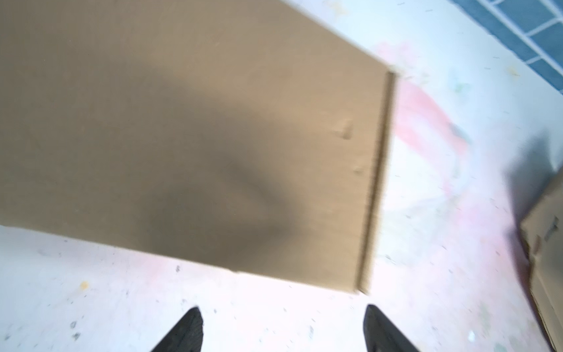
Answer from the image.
Input: distance camera the surface at (409, 276)
In inches, please.
Output: Roughly 8.9in
Input: Between the surface at (351, 8) and the surface at (152, 59), how far is it in inches?
Output: Roughly 8.9in
Input: Depth of the surface at (81, 299) from the viewer in inches?
Output: Roughly 5.2in
Input: Depth reading at the surface at (56, 277) in inches?
Output: Roughly 5.1in
Input: Please estimate how far the surface at (265, 58) lies from the surface at (453, 286). In inches, please.
Output: Roughly 11.6in
Input: Work out how far the surface at (351, 8) is from the camera's viewpoint. In inches, please.
Output: Roughly 9.9in
